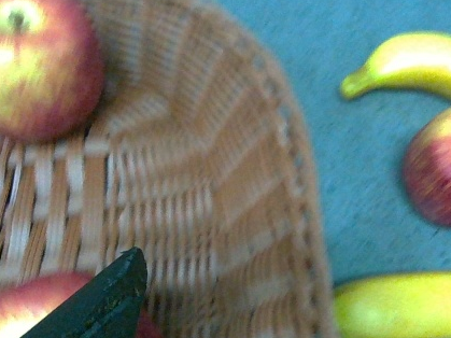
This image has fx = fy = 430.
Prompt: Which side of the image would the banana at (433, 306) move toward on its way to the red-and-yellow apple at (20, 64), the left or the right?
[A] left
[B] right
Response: A

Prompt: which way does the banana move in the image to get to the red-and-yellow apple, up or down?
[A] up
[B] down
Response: A

